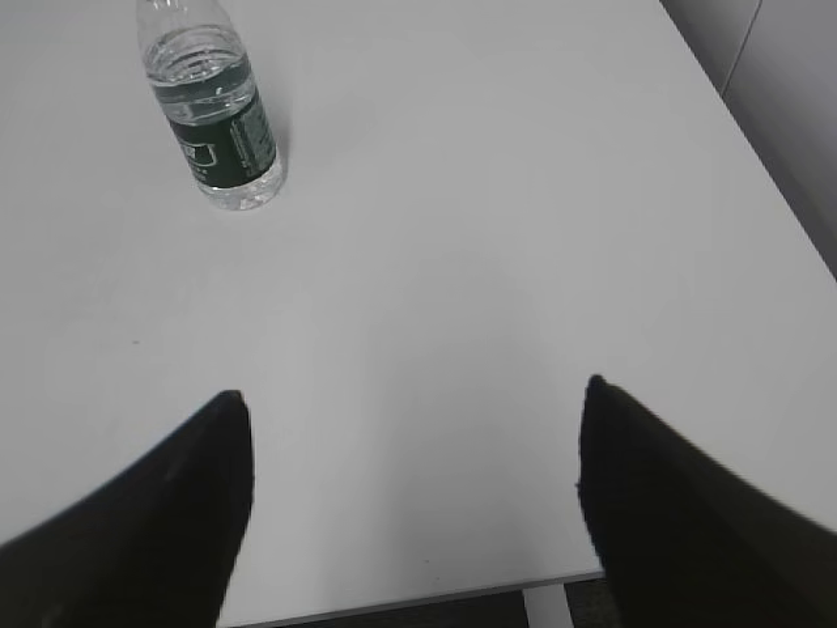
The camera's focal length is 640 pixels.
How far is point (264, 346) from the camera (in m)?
0.39
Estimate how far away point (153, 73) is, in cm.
36.5
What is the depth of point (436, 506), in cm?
32.8
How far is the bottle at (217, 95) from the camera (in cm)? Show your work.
Real size ≈ 5.8 cm
Edge pixels: (164, 116), (256, 81)
Apparent size = √((256 − 164)² + (116 − 81)²) = 98 px
Depth = focal length × real size ÷ apparent size = 640 × 5.8 ÷ 98 = 37.9 cm
